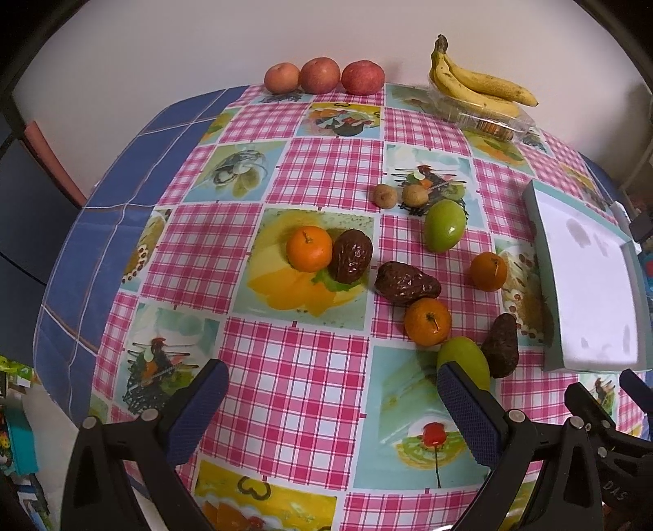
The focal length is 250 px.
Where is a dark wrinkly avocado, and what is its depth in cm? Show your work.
Location: (400, 282)
Edges: (401, 304), (414, 267)
Size in the image = √((414 - 401)² + (304 - 267)²) = 39 px
True size ≈ 3.1 cm
Depth = focal length × true size / size in the image = 250 × 3.1 / 39 = 19.9 cm
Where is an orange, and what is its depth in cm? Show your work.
Location: (427, 320)
Edges: (427, 297), (427, 346)
Size in the image = 346 - 297 = 49 px
True size ≈ 3.6 cm
Depth = focal length × true size / size in the image = 250 × 3.6 / 49 = 18.4 cm
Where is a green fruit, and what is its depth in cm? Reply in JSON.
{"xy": [461, 351], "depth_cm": 15.5}
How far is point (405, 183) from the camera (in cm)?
25.7
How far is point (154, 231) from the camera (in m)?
0.253
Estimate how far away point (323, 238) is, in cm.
19.8
